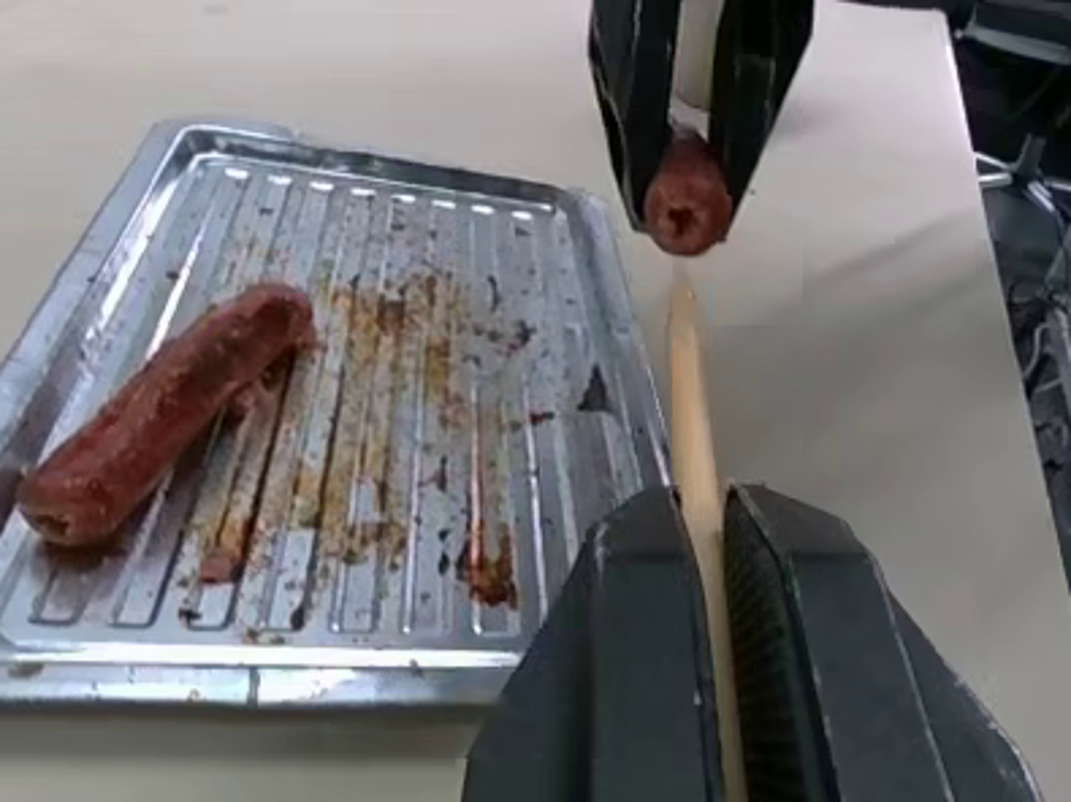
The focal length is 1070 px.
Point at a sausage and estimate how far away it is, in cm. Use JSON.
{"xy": [77, 497], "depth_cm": 19.2}
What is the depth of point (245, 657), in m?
0.183
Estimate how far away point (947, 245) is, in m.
0.404
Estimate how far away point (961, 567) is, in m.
0.237
